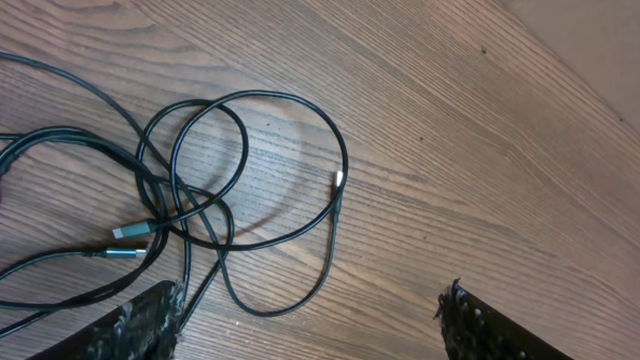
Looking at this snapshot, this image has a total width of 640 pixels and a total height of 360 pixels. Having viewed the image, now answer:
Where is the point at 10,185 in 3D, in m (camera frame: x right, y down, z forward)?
(-0.221, 0.004, 0.245)

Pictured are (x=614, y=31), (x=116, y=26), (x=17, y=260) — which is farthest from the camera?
(x=614, y=31)

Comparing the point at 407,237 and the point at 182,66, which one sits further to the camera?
the point at 407,237

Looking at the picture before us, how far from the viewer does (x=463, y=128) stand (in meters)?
0.422

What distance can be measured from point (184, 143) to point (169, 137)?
0.013 meters

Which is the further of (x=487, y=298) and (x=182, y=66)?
(x=487, y=298)

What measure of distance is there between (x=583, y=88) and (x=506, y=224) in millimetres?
255

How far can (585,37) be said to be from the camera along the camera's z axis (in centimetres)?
44.9

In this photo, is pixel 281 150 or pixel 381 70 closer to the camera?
pixel 281 150

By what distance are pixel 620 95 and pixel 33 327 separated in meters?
0.747

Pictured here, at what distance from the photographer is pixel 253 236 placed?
1.043 ft

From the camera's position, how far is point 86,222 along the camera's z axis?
0.867ft

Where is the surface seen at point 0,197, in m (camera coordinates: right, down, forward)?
(-0.226, 0.013, 0.243)

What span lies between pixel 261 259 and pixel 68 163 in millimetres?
171

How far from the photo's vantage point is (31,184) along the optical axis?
0.820 feet

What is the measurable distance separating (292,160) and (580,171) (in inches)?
17.90

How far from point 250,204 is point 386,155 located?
0.507 ft

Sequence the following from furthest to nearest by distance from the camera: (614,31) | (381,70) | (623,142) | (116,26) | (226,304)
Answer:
1. (623,142)
2. (614,31)
3. (381,70)
4. (226,304)
5. (116,26)

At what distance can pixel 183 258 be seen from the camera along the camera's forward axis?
29.3cm

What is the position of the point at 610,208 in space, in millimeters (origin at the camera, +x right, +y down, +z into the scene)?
(461, 45, 554)

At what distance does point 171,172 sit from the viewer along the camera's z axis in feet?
0.878

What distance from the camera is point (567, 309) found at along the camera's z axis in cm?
51.1

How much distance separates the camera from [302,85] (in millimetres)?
336
